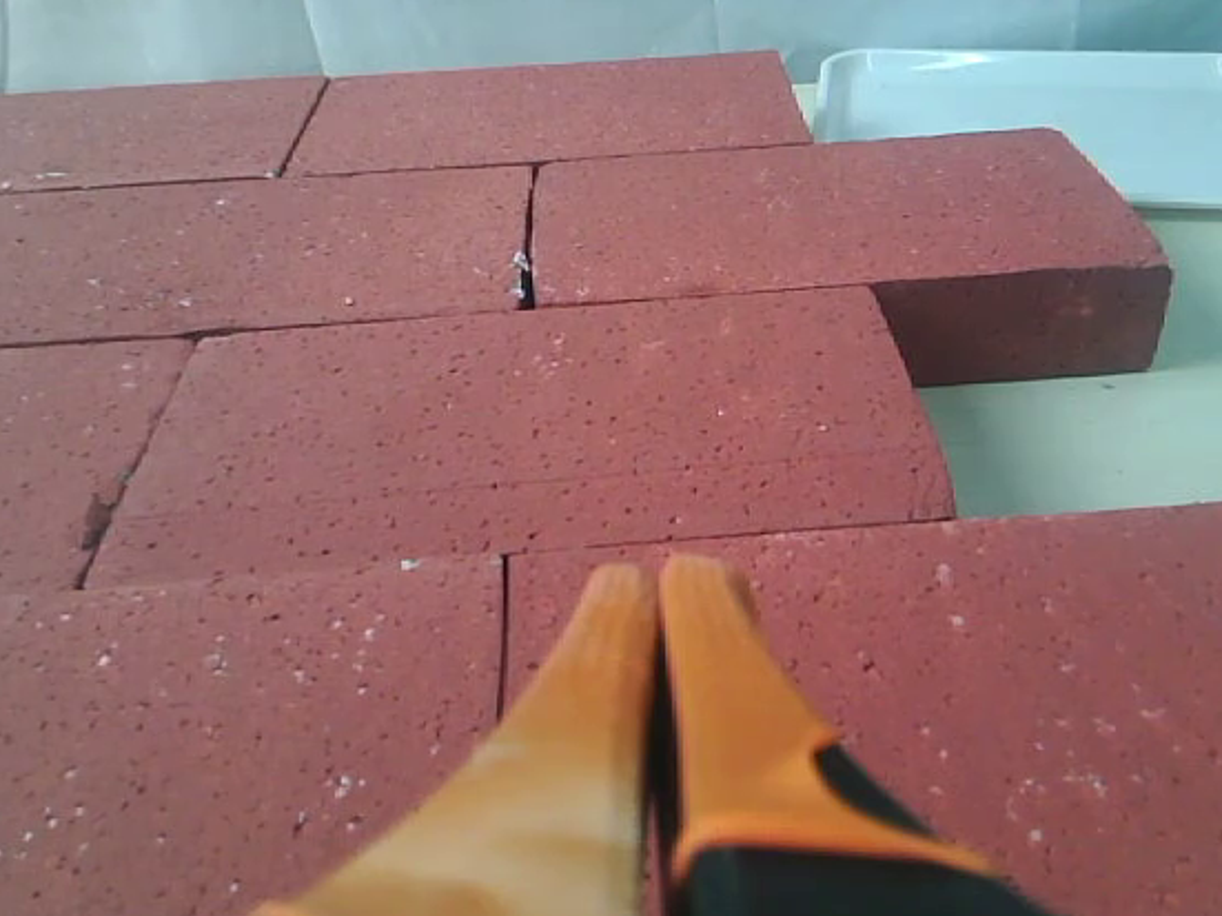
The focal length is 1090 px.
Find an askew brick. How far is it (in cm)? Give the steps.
Pixel: (704, 100)
Edges: (309, 127), (791, 98)
Size in pixels = sqrt((791 - 309)**2 + (127 - 98)**2) = 483 px
True size ~ 23.1 cm
Distance = focal length * true size / size in pixels = 1090 * 23.1 / 483 = 52.1 cm
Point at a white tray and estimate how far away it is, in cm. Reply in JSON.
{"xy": [1187, 131], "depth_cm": 58.6}
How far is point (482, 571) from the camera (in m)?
0.286
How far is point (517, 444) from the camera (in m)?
0.329
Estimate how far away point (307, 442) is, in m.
0.335
